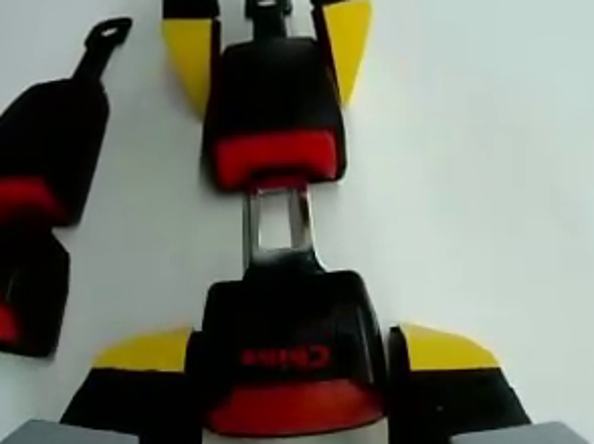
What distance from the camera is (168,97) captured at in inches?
7.79

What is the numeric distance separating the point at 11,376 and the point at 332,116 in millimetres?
155

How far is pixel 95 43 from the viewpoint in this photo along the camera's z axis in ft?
0.72

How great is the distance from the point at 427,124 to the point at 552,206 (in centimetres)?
6.7

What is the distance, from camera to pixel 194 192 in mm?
167

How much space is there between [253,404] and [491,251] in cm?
9.9

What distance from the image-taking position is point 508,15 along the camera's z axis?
0.745 ft

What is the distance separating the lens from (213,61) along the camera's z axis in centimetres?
16.8

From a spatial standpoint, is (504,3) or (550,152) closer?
(550,152)

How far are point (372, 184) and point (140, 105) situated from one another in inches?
4.70

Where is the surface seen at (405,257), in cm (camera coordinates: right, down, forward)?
(3.8, 1.3, 14.8)

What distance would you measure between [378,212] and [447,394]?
8.8 centimetres

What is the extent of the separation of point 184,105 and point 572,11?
0.27 metres

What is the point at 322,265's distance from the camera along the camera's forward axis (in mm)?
149

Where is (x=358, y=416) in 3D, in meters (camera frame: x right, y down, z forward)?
(0.016, 0.052, 0.105)

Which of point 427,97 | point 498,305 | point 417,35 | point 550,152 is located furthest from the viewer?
point 417,35

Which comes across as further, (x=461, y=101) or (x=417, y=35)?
(x=417, y=35)

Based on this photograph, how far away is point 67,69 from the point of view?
21.9 cm

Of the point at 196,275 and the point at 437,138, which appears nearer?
the point at 196,275

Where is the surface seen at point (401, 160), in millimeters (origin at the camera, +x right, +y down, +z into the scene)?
(43, -24, 170)

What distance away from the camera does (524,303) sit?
0.14m

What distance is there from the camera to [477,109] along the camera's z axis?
18.3 cm

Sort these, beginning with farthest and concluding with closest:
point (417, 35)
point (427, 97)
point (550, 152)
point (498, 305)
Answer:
point (417, 35) > point (427, 97) > point (550, 152) > point (498, 305)
